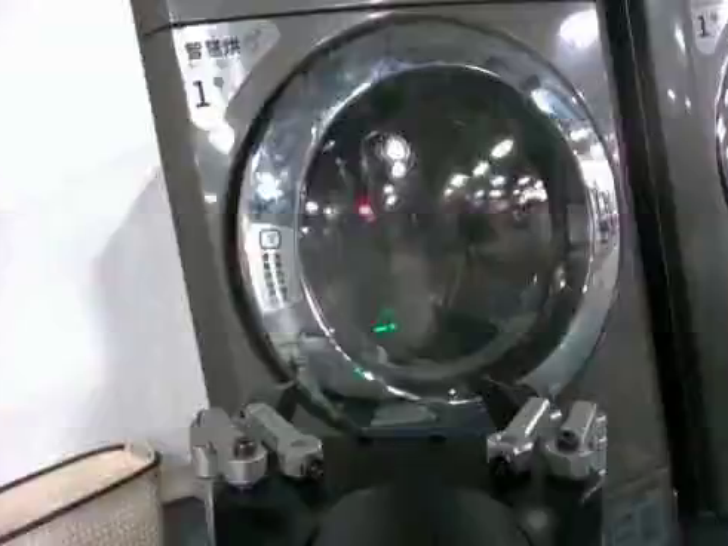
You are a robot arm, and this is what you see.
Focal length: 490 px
I'm trying to tell which is farther from the camera, pixel (229, 28) or pixel (504, 278). Tell me briefly.
Answer:
Pixel (504, 278) is further.
How much further from the lens than pixel (193, 101) is pixel (587, 79)? In m, please. Roughly is fine. Tell me briefly.
Answer:
0.16 m, approximately.
Identify whichever of pixel (386, 208) and pixel (14, 402) lies farther from the camera. Tell me briefly.
Answer:
Pixel (14, 402), I'd say.
Distance of pixel (616, 463) from camera < 0.46 m? Write 1 for yes and 0 for no.
Answer:
0
Compute the depth of the door seen at (423, 208) in camera coordinates. In m, please. Roughly is fine. Tell me briefly.
Answer:
Depth: 0.68 m.
how far apart the door seen at (423, 208) and pixel (229, 28)
In m, please. Roughly is fine. Tell me briefly.
Answer:
~0.33 m
How far apart are pixel (193, 101) and pixel (616, 463) in real space, point to point? In m, please. Roughly is fine. Tell me briefly.
Answer:
Approximately 0.78 m.
